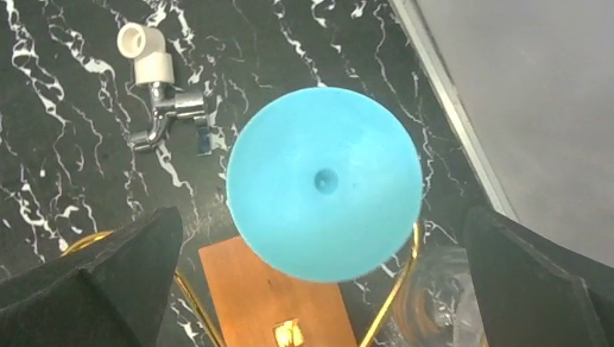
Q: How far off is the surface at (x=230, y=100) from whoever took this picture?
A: Looks like 54.4 cm.
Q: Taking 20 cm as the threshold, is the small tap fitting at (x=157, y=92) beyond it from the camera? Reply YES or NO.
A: YES
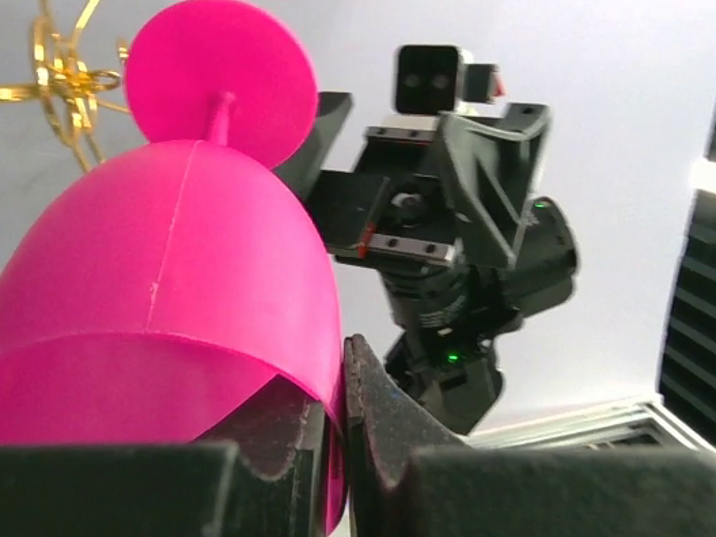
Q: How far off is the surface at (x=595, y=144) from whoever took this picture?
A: Looks like 68.9 cm.
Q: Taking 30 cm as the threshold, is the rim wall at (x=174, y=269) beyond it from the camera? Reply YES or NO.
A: NO
